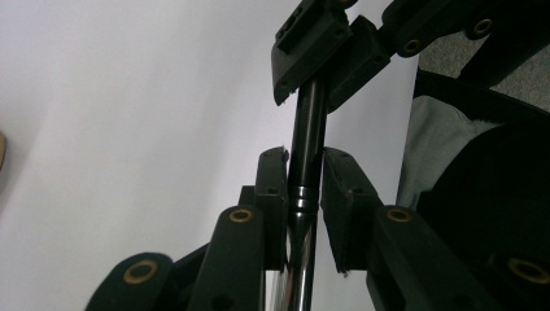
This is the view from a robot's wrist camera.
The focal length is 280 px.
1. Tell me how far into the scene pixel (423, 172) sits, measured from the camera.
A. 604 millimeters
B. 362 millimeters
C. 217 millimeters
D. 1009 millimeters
B
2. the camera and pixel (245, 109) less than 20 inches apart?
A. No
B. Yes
B
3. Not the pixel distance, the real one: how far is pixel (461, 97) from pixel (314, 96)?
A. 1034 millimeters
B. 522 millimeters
B
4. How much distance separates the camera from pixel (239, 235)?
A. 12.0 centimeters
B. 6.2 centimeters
B
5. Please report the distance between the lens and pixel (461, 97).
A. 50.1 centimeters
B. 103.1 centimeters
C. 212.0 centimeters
A
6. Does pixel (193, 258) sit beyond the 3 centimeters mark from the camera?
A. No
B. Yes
B
